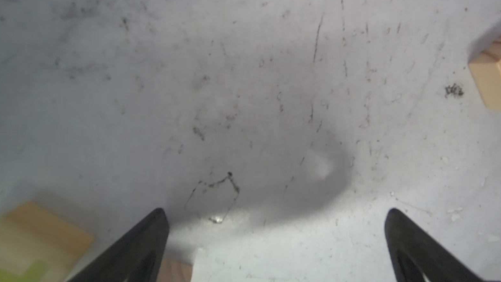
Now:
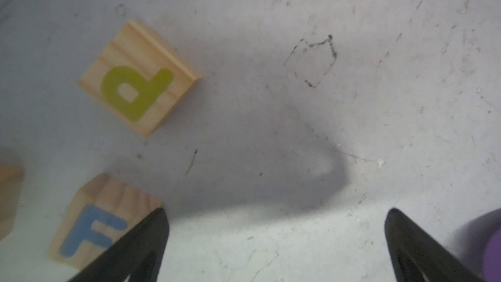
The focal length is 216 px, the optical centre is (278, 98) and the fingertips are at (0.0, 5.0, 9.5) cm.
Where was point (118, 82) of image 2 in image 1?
out of view
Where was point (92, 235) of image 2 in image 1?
out of view
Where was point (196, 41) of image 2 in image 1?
[85, 204]
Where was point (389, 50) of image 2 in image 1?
[294, 174]
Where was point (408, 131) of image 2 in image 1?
[325, 244]
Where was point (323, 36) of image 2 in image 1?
[221, 174]
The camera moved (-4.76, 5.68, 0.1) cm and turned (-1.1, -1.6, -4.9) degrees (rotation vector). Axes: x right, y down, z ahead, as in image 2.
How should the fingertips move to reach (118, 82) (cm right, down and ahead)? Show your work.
Same point in image 1: out of view, so can't triangulate
Depth: about 8.0 cm
Right of the camera = (x - centre x) * depth / focal length = (118 - 278) * 8.0 / 216 = -5.9 cm
Down from the camera = (y - centre y) * depth / focal length = (82 - 98) * 8.0 / 216 = -0.6 cm
From the fingertips = (right, down, depth) - fingertips = (-5.9, -0.6, 8.0) - (0.0, 5.0, 9.5) = (-5.9, -5.6, -1.5) cm
If I closed now, would that point be between the fingertips? no
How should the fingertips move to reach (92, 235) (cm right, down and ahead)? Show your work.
Same point in image 1: out of view, so can't triangulate
Depth: about 9.1 cm
Right of the camera: about -7.8 cm
Down from the camera: about 5.4 cm
From the fingertips = (right, down, depth) - fingertips = (-7.8, 5.4, 9.1) - (0.0, 5.0, 9.5) = (-7.8, 0.4, -0.4) cm
If I closed now, would that point be between the fingertips? no
